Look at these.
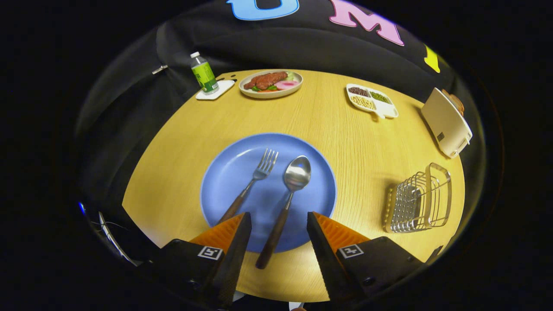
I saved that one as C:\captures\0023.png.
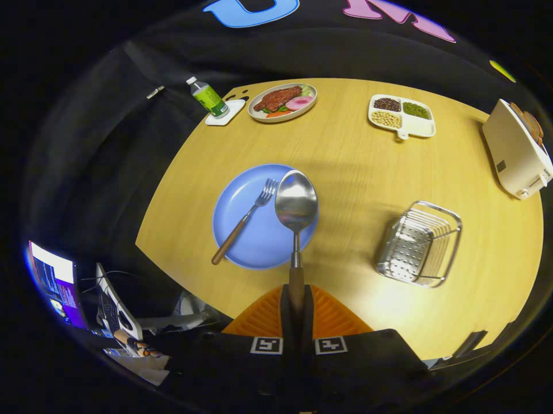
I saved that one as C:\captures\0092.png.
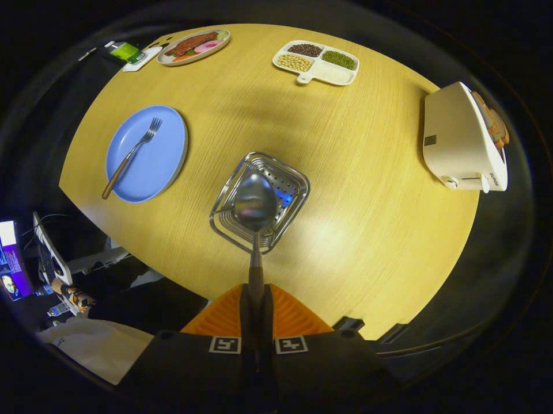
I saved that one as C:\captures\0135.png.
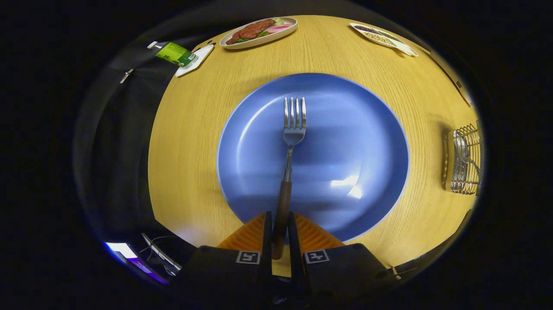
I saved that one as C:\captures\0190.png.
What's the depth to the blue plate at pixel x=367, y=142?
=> Around 125 mm.
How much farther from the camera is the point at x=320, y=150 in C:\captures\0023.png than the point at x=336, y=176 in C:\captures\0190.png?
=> 102 mm.
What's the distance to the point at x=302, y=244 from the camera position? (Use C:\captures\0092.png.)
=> Around 270 mm.
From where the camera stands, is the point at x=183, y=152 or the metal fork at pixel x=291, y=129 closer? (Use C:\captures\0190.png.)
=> The metal fork at pixel x=291, y=129.
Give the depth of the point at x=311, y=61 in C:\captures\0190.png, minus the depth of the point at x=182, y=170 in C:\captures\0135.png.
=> -125 mm.
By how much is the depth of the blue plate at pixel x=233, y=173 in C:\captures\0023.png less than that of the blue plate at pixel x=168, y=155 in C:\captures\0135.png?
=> 51 mm.
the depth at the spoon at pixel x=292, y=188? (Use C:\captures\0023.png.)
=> Around 198 mm.
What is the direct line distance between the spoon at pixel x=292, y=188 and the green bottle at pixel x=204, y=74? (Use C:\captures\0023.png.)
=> Around 474 mm.
